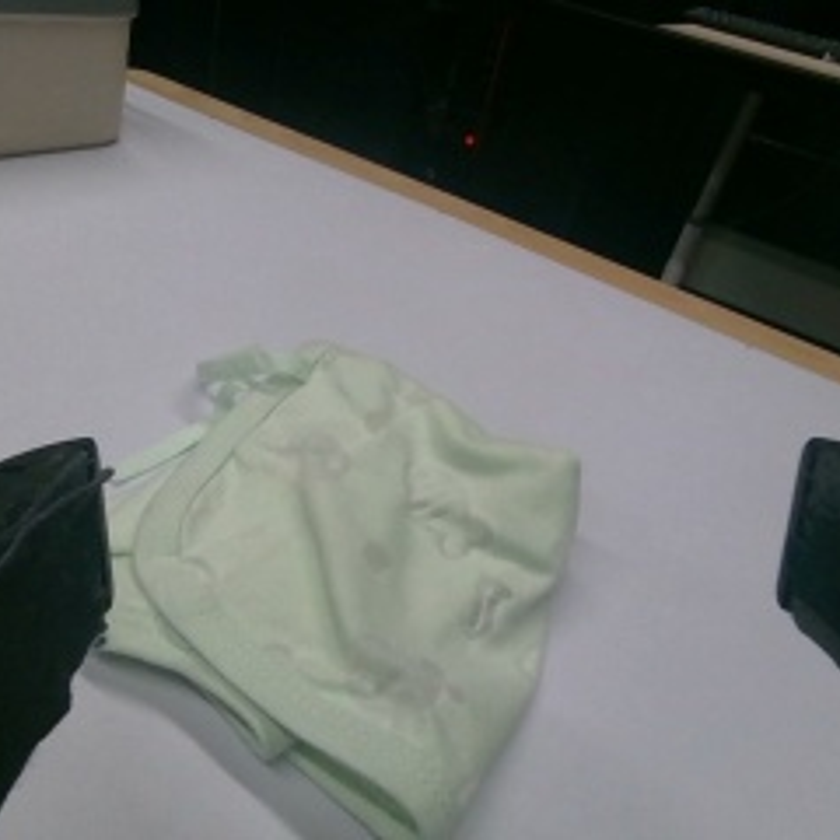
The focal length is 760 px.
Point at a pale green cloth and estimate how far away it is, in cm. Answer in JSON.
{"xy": [341, 533], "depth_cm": 20.0}
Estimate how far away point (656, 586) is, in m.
0.242
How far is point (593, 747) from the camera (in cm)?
18.9
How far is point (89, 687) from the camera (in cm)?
17.3
